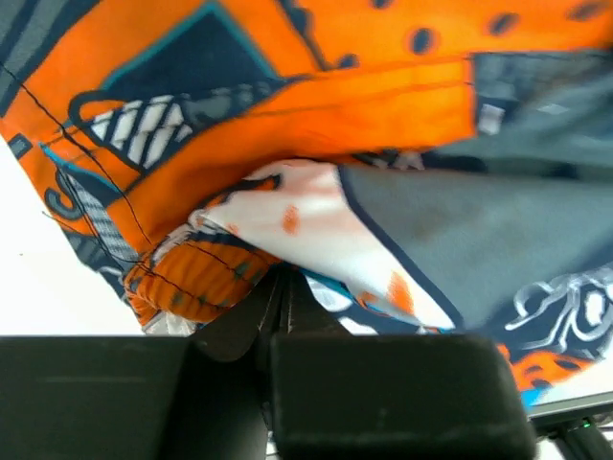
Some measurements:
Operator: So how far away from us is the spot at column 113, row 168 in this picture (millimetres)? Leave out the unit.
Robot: 116
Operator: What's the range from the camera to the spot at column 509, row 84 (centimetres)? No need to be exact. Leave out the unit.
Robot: 11
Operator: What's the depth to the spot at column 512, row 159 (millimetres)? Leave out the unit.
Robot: 122
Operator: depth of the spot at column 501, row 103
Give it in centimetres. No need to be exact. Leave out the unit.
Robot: 11
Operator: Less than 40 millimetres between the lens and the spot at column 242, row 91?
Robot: no
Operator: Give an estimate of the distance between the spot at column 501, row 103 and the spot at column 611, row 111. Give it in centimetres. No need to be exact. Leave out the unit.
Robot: 3
